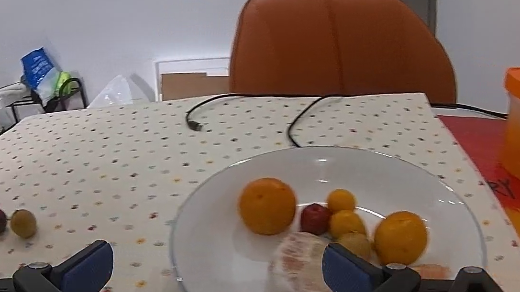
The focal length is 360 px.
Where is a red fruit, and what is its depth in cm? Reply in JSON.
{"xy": [315, 216], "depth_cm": 24.8}
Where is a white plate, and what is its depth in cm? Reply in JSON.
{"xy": [220, 262], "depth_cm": 23.3}
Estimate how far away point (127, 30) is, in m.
1.748
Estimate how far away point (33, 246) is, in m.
0.281
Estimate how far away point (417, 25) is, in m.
0.609
